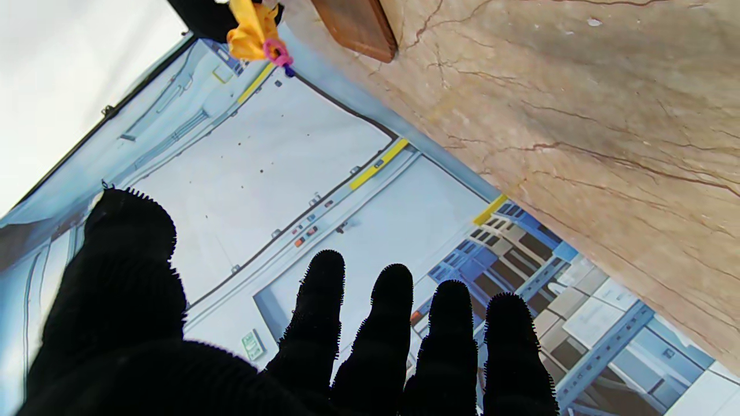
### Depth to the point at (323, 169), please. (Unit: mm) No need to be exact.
636

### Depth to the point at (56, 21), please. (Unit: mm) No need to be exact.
906

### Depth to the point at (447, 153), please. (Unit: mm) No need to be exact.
551

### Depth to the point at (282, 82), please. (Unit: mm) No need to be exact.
878

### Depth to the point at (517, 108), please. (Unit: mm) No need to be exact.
310

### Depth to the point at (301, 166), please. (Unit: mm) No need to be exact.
661

